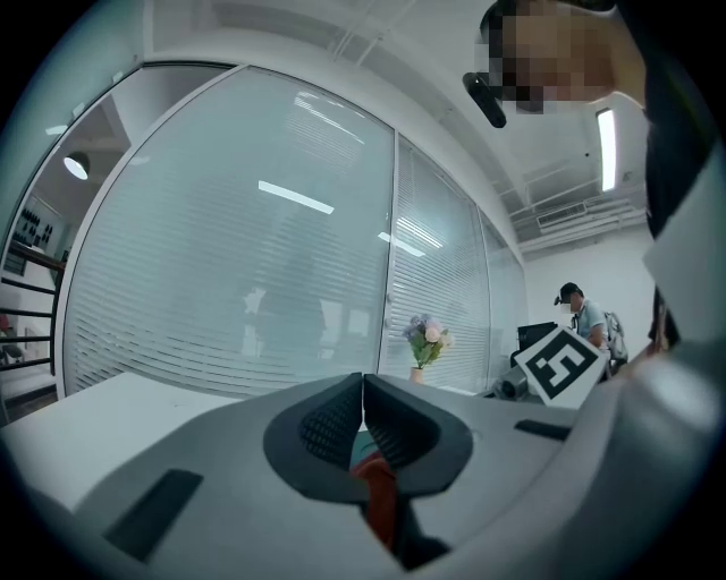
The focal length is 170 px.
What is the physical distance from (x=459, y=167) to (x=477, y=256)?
103.9 cm

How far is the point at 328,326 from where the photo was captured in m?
0.521

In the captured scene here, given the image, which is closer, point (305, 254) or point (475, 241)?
point (305, 254)

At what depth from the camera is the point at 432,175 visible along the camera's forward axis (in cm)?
102.7

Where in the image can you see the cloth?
(380, 500)

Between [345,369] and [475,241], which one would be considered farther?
[475,241]

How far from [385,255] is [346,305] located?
0.859ft

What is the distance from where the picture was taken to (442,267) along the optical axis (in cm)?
88.3

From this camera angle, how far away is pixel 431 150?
1124 mm

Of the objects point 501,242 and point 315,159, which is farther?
point 501,242

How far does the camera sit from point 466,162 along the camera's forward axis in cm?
158.3

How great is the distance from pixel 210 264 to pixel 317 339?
37.2cm

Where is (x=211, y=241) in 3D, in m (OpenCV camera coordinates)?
(-0.420, -0.134, 0.374)

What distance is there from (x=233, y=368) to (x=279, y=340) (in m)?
0.151

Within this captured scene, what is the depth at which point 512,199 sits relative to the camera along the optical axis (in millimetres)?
2158

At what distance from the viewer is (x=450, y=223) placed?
3.357 feet

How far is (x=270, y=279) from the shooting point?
45.1cm

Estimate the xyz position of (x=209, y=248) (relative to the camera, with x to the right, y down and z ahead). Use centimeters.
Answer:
(-42.1, -11.3, 36.9)
